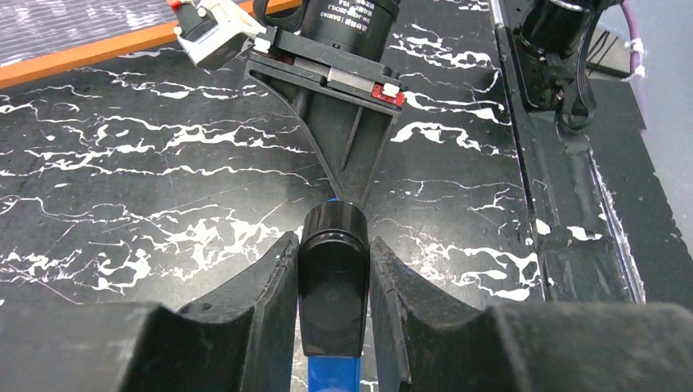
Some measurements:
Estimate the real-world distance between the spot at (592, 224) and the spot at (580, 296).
66 mm
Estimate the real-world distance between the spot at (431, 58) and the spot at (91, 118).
357 mm
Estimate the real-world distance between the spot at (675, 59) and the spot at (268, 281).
523 mm
